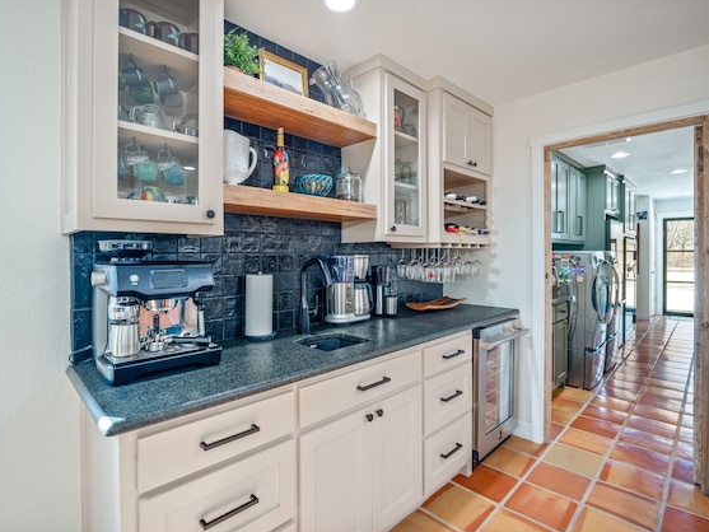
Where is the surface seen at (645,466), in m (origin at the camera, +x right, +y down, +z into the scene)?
(1.74, 1.20, 2.21)

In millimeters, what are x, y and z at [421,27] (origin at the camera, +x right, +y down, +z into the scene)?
(322, -1142, 1752)

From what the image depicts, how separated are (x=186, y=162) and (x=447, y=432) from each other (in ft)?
5.81

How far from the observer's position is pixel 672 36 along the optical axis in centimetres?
183

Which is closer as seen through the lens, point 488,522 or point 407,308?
point 488,522

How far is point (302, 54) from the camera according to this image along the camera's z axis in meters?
1.98

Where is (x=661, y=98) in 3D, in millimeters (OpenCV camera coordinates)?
(1706, -932, 2051)

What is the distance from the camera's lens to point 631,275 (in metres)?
5.49

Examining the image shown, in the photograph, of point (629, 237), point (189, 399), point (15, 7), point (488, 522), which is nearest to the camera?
point (189, 399)

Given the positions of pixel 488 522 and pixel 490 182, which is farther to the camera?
pixel 490 182

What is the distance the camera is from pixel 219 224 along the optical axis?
1.38 meters

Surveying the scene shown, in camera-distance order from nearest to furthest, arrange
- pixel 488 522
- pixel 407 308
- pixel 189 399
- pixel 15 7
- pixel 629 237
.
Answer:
pixel 189 399 < pixel 15 7 < pixel 488 522 < pixel 407 308 < pixel 629 237

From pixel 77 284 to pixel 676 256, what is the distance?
9.61 meters

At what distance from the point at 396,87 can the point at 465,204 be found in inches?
35.8

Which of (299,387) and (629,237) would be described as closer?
(299,387)

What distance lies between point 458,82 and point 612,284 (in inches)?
113

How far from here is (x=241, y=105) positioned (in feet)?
5.21

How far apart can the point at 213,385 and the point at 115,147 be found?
2.68ft

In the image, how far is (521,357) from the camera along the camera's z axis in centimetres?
257

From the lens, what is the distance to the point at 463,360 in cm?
204

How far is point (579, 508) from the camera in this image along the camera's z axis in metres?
1.84

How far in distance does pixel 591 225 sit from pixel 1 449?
203 inches

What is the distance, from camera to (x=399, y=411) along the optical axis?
5.36 feet
